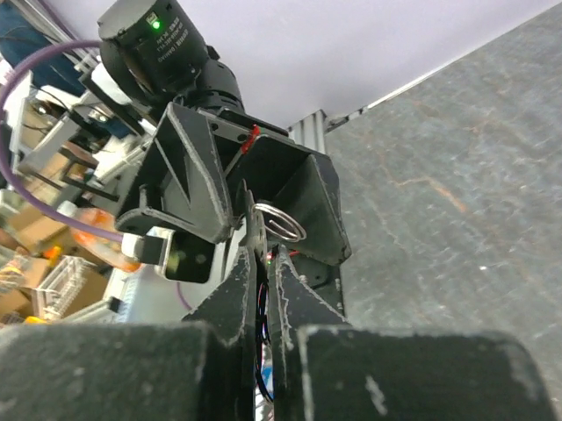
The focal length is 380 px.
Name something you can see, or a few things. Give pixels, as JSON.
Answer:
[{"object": "small wire ring", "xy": [278, 221]}]

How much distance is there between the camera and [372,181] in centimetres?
56.8

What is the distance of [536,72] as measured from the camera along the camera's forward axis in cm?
50.9

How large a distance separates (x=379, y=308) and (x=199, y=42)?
0.334 m

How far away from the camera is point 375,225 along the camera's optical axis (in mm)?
515

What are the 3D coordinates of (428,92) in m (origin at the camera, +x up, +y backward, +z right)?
(0.190, -0.615, 0.236)

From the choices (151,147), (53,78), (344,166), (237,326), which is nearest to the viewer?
(237,326)

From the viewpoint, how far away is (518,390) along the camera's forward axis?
30 mm

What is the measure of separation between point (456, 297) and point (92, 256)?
2.878 m

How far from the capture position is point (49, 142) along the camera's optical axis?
0.687m

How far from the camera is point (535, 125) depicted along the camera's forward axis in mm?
462

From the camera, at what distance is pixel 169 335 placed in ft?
0.105

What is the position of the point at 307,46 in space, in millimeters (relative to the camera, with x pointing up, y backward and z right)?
(296, -687, 48)

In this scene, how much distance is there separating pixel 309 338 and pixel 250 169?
214 millimetres

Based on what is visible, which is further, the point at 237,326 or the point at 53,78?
the point at 53,78

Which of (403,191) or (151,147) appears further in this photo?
(403,191)

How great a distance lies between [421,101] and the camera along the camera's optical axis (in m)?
0.611

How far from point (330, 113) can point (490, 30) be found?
0.309 metres
